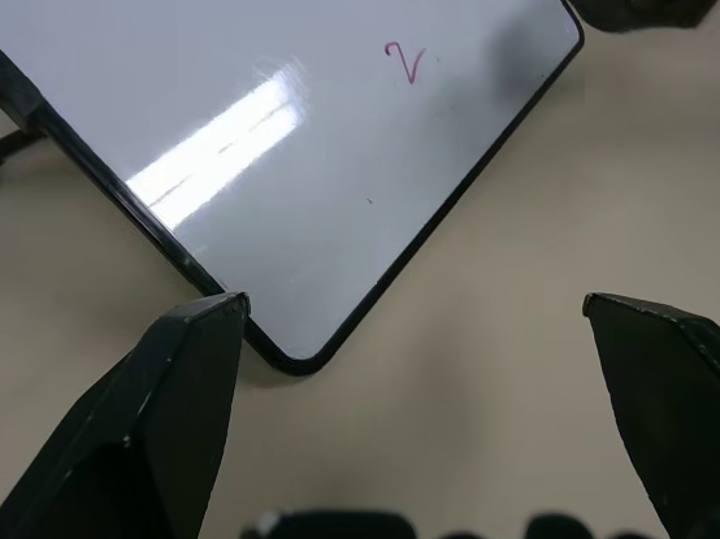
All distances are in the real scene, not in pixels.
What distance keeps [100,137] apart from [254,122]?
4.7 cm

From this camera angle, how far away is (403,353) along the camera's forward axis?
0.178 meters

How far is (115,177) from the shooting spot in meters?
0.143

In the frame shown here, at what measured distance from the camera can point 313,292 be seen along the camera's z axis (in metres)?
0.169

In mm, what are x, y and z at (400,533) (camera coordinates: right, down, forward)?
(4, 27, 52)

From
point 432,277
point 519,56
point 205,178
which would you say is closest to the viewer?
point 205,178

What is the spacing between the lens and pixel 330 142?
0.187 metres

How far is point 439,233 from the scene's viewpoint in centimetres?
21.5

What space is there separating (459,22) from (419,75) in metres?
0.047

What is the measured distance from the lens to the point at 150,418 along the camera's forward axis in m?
0.062

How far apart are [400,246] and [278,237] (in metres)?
0.049

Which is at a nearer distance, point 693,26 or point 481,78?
point 693,26

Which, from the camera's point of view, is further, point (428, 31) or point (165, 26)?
point (428, 31)

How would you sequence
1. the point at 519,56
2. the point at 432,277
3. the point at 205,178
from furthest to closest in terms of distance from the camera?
the point at 519,56, the point at 432,277, the point at 205,178

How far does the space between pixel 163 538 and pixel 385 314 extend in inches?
4.98

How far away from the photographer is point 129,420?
6.0cm

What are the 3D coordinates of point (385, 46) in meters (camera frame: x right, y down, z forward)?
(0.011, -0.093, 0.212)

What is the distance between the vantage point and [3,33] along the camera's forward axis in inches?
5.28

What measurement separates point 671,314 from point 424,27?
191mm

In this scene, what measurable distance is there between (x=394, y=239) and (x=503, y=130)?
9.4 cm

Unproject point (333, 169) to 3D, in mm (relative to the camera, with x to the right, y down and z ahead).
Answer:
(-9, -36, 185)

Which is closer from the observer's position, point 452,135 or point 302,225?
point 302,225

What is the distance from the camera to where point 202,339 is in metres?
0.078
